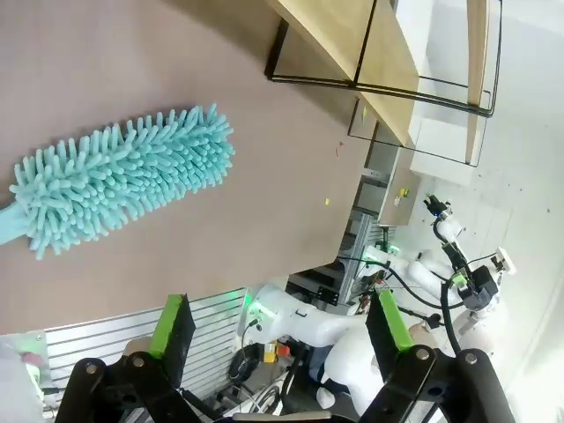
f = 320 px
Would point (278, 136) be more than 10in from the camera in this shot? Yep.
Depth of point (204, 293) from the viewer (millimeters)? ~552mm.
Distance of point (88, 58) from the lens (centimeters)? ~26.1cm.
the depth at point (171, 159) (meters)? ~0.370m.
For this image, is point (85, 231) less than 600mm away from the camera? Yep.
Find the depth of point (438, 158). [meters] ~2.003m.
